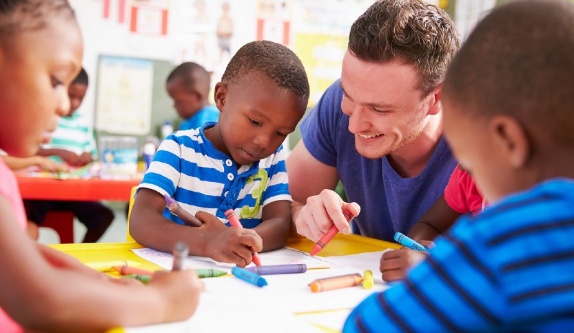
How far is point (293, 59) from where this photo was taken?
1.20 m

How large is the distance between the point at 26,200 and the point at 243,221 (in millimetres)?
1353

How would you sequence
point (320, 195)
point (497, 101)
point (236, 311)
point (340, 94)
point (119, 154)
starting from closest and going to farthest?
point (497, 101) → point (236, 311) → point (320, 195) → point (340, 94) → point (119, 154)

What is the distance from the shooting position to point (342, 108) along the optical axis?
1.23 m

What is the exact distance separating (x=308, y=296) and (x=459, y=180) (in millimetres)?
468

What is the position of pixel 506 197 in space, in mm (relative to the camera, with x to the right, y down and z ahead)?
(187, 26, 459)

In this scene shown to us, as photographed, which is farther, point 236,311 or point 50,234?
point 50,234

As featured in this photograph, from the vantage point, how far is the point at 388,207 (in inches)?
53.2

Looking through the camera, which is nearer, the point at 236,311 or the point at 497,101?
the point at 497,101

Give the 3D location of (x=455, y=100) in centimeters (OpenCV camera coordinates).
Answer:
(16, -6, 51)

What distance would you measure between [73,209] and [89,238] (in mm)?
183

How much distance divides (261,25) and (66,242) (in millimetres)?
2659

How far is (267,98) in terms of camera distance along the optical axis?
112 cm

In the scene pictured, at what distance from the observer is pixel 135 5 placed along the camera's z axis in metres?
4.09

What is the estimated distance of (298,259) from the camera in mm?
986

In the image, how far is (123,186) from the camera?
6.79ft

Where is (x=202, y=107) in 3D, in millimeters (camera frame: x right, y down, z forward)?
(-486, -339, 3115)

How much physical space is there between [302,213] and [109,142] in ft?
5.12

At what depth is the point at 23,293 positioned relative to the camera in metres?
0.46

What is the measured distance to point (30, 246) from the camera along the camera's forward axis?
473 mm

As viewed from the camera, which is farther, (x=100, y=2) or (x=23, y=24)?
(x=100, y=2)

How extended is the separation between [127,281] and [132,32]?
3.78 metres

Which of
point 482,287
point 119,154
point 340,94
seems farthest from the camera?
point 119,154
